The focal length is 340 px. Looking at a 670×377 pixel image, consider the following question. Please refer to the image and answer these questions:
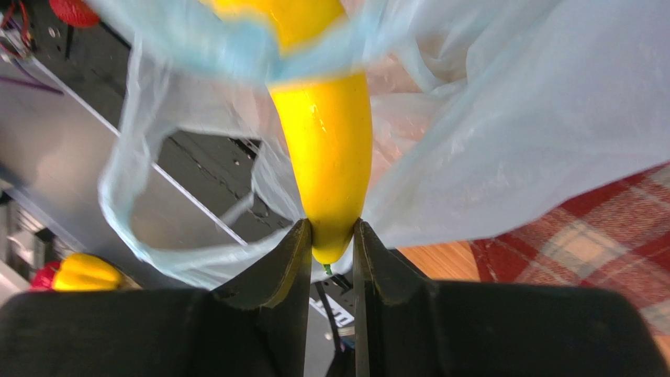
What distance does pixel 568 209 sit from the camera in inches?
10.03

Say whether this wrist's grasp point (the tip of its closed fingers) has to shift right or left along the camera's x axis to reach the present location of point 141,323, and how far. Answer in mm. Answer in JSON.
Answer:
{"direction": "left", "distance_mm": 17}

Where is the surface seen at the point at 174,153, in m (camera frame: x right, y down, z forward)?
(-0.197, -0.042, 0.423)

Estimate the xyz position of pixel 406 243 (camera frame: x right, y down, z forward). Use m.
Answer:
(0.064, 0.047, 0.284)

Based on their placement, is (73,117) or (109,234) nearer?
(73,117)

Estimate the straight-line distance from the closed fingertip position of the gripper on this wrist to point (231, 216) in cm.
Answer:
31.6

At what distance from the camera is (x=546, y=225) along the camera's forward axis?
26.7 centimetres

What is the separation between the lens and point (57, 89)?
1.483ft

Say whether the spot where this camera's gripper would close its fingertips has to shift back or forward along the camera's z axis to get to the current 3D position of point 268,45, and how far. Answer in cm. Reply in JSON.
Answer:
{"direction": "back", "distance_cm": 5.9}

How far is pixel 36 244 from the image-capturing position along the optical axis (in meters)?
0.65

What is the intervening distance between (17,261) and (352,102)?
84.6 cm

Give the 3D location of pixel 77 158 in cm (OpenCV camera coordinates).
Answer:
(-39.1, -4.4, 51.5)

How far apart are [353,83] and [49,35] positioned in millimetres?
486

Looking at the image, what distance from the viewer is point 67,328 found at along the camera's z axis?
32 mm

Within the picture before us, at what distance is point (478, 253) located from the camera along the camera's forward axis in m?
0.30

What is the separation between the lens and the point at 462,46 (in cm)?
23.4

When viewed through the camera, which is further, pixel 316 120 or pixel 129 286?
pixel 129 286

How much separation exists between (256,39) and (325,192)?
58 mm

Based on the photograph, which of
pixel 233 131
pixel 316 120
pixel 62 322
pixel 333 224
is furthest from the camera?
pixel 233 131

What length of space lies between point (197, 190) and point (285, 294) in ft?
1.33

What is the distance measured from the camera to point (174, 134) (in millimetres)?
408

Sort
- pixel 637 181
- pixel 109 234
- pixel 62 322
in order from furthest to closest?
1. pixel 109 234
2. pixel 637 181
3. pixel 62 322

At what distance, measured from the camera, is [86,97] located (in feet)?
1.44

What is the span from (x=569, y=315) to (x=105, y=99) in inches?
20.30

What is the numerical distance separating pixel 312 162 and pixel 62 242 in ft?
2.49

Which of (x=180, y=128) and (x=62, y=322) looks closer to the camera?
(x=62, y=322)

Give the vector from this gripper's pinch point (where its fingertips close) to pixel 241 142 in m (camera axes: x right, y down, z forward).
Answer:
(-0.100, -0.067, 0.231)
